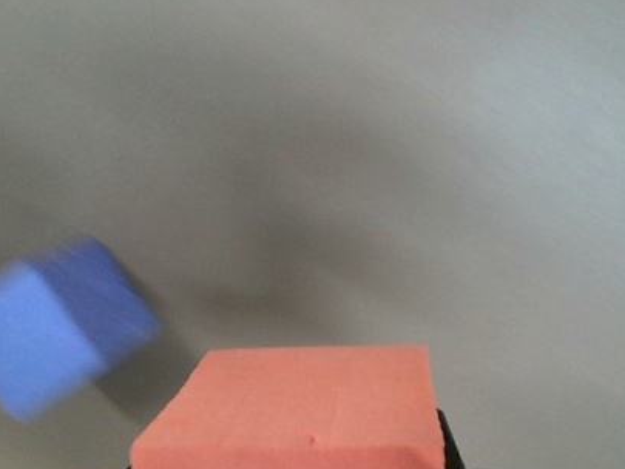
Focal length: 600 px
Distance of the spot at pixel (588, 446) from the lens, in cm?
30
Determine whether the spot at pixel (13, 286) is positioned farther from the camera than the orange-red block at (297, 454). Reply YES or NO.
YES
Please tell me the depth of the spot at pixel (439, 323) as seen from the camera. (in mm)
305
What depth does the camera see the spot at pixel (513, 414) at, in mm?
306
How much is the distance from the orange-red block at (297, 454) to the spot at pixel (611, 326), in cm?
23
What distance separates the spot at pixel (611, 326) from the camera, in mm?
286
